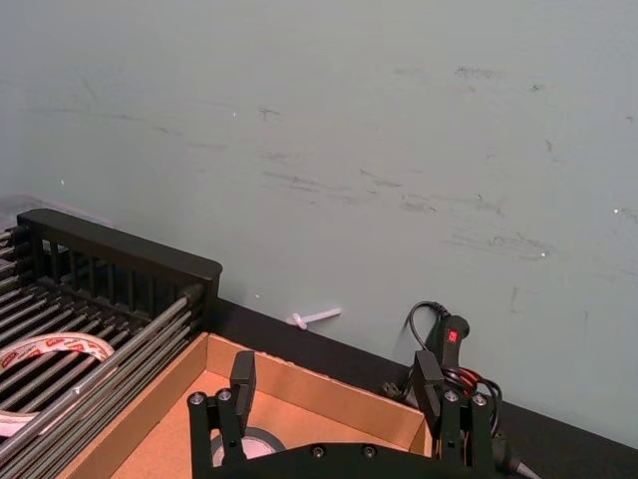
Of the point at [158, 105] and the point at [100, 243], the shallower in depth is the point at [100, 243].
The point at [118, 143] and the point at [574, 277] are 0.492 m apart.
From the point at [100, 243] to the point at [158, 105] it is 0.161 m.
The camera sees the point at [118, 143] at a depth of 0.449 m.
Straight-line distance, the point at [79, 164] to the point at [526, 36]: 0.494 m.
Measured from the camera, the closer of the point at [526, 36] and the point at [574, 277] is the point at [526, 36].
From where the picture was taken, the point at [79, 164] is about 0.479 m away.
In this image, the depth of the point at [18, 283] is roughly 0.387 m.
